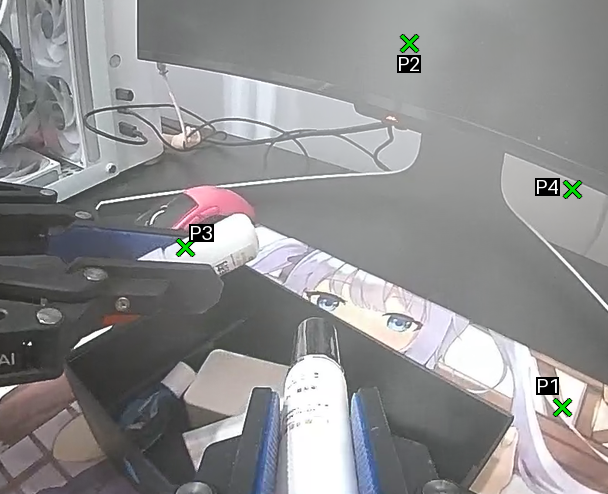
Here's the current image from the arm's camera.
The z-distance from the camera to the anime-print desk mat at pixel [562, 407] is 0.26 m.
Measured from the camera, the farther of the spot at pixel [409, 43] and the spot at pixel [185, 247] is the spot at pixel [409, 43].
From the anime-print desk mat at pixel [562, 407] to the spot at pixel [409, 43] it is 0.26 m.
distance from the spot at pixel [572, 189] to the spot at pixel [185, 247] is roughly 0.41 m
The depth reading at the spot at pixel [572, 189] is 0.42 m.
